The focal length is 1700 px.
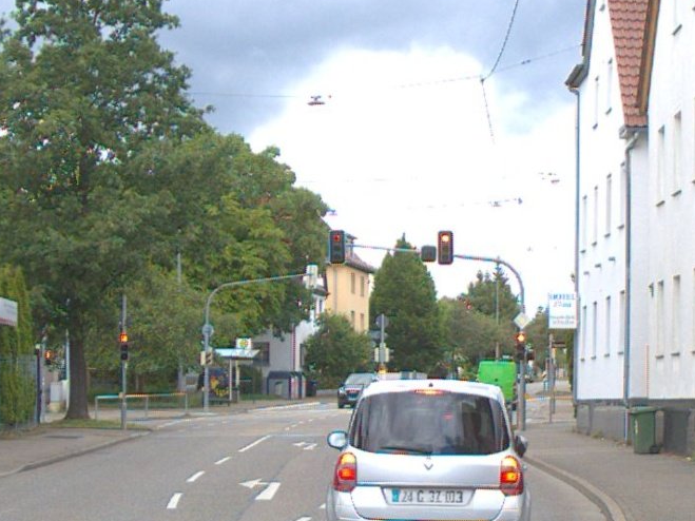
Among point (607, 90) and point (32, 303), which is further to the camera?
point (32, 303)

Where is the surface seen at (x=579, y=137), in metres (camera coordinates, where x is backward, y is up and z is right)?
(-49.51, 3.38, 6.73)

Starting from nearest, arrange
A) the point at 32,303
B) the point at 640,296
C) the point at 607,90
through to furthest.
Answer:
the point at 640,296 → the point at 607,90 → the point at 32,303

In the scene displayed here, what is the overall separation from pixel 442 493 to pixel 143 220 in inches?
1705

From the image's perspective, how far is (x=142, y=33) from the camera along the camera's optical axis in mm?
59674

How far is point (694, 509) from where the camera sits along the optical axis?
20383 millimetres

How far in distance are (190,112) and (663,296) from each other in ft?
105

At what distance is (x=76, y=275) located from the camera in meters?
57.9

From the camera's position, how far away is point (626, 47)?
41.6 metres

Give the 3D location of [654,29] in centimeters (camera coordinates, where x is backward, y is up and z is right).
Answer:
(-3615, 465, 648)

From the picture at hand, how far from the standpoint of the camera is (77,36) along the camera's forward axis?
5982cm

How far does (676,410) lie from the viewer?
3452 centimetres

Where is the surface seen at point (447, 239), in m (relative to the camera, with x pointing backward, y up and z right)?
(-54.32, 0.63, 3.18)

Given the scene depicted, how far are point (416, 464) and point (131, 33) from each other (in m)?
51.1

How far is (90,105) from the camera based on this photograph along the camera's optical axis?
56.5 metres

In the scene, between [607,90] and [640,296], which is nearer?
[640,296]

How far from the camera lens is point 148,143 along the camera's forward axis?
213ft

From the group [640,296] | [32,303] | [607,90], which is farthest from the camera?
[32,303]

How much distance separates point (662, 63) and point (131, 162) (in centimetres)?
2696

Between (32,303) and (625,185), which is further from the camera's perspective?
(32,303)

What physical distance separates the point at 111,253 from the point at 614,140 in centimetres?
1826

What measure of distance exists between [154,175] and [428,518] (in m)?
47.2

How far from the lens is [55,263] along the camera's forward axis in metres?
54.3
